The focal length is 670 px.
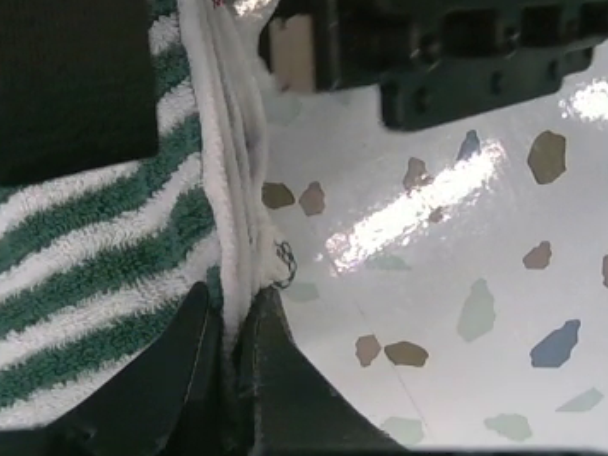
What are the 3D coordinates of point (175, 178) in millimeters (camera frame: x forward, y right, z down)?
(157, -31, -12)

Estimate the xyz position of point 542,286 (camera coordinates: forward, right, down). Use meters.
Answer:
(0.212, 0.074, 0.018)

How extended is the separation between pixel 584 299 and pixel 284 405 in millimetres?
159

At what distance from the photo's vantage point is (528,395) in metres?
0.220

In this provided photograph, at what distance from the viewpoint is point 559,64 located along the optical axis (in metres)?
0.113

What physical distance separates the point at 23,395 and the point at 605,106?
18.6 cm

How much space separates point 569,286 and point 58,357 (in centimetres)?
15.3

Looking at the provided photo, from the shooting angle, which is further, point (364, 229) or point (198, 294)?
point (364, 229)

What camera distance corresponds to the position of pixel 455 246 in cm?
20.8

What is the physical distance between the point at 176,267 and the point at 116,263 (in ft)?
0.054

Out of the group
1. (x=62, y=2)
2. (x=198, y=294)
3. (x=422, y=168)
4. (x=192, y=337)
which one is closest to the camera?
(x=62, y=2)

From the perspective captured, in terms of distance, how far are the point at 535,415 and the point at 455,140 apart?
0.307 feet

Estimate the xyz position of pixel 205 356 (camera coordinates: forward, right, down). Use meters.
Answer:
(0.101, -0.015, 0.019)

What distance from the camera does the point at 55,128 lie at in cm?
7.2

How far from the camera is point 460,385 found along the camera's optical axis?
21.8 cm

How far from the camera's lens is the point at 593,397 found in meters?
0.221

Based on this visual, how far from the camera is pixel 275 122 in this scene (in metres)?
0.197

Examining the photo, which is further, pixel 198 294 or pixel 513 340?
pixel 513 340

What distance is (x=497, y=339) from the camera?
215mm

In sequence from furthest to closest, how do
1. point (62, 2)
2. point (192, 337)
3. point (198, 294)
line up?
point (198, 294) → point (192, 337) → point (62, 2)

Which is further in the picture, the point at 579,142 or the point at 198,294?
the point at 579,142

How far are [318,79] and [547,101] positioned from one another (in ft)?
0.470

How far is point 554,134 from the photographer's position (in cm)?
20.3
